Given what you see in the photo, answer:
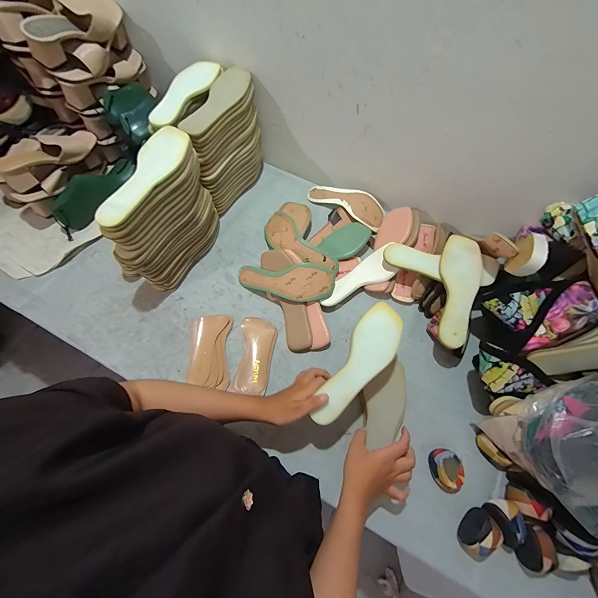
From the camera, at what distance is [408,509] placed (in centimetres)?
50.7

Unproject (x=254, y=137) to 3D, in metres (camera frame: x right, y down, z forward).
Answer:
(-0.117, -0.420, 0.739)

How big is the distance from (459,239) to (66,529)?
715mm

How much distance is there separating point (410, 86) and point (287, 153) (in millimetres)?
363

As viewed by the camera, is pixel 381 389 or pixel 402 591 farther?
pixel 402 591

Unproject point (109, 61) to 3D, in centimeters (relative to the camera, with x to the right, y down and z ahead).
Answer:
(-47.0, -58.9, 70.3)

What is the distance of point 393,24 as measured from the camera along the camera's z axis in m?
0.471

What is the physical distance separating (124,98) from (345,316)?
31.39 inches

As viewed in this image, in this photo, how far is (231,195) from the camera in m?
0.782

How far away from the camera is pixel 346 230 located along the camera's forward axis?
0.734 m

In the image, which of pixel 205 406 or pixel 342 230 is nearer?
pixel 205 406

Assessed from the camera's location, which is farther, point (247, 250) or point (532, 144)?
point (247, 250)

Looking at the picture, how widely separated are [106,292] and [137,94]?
0.528 meters

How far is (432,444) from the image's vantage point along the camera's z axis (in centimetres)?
55.0

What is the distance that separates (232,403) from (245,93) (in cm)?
65.9

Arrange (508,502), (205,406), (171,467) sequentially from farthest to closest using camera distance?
(508,502)
(205,406)
(171,467)

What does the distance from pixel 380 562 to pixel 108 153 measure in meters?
1.660

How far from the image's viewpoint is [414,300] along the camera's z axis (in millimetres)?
669

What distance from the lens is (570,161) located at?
20.52 inches

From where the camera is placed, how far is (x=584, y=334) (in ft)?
1.564

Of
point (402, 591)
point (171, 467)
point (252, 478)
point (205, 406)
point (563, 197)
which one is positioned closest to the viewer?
point (171, 467)

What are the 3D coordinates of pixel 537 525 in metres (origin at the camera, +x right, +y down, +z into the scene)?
(0.398, 0.378, 0.473)

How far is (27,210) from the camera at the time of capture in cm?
75.1
